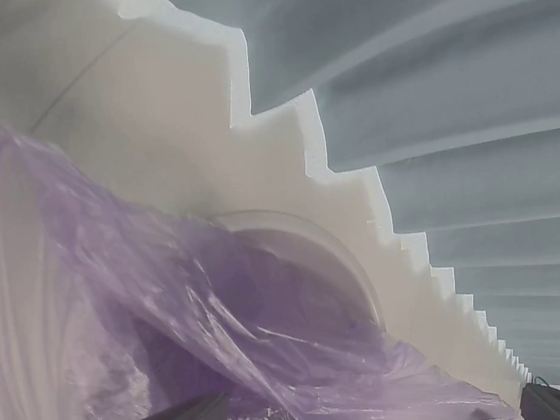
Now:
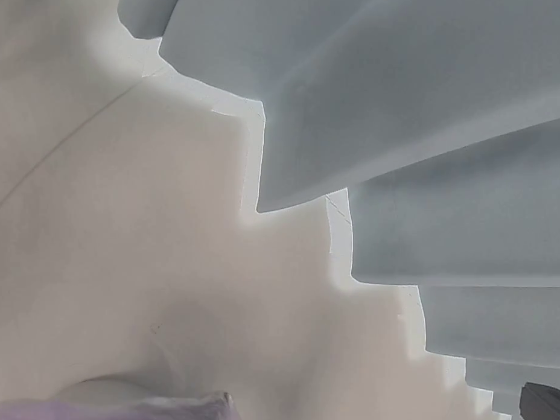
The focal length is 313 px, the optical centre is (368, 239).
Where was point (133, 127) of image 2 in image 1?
[142, 54]
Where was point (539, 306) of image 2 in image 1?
[478, 174]
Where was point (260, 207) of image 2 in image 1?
[254, 110]
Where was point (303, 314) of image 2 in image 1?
[292, 200]
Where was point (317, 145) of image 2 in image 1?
[302, 51]
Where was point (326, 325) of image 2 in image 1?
[311, 210]
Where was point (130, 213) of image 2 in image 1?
[149, 122]
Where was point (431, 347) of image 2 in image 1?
[397, 229]
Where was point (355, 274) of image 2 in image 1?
[329, 165]
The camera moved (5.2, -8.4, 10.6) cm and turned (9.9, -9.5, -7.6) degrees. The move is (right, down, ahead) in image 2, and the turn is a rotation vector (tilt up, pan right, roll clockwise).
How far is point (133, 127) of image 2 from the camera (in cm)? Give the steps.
Match in image 1: (142, 54)
Lens distortion: too large to triangulate
Estimated depth ≈ 27.0 cm
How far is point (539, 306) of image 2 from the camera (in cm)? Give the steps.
Match in image 1: (478, 174)
Lens distortion: too large to triangulate
Estimated depth ≈ 38.8 cm
